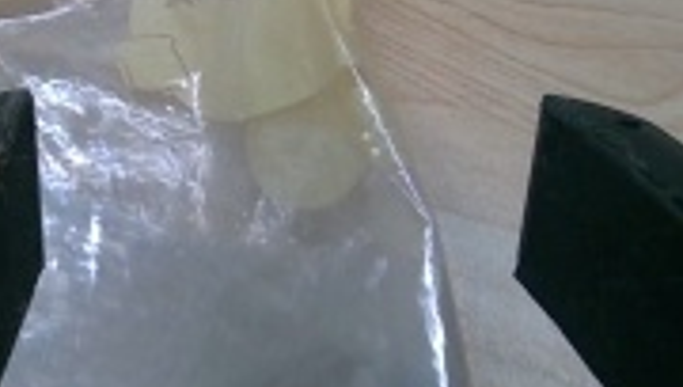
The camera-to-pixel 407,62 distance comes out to 16.7 cm.
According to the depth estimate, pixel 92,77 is 15.8 cm from the camera.
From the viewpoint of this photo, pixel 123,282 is 14.2 cm away.
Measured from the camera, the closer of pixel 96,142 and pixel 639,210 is pixel 639,210.
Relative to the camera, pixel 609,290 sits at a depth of 9.1 cm.
